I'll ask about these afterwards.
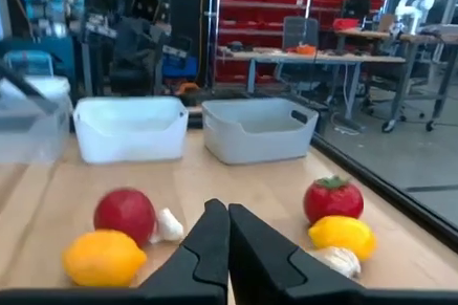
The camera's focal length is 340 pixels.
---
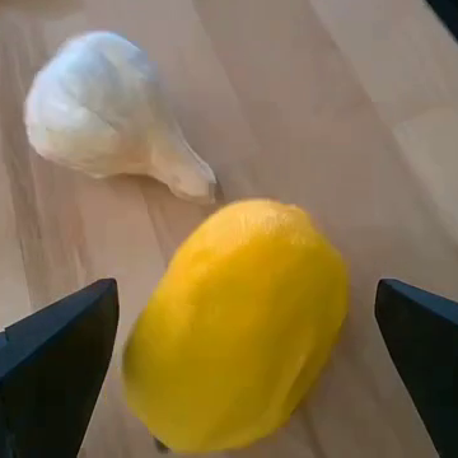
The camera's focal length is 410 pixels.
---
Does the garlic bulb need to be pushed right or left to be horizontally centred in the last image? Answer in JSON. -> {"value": "right"}
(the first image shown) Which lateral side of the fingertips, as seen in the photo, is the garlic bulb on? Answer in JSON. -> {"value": "right"}
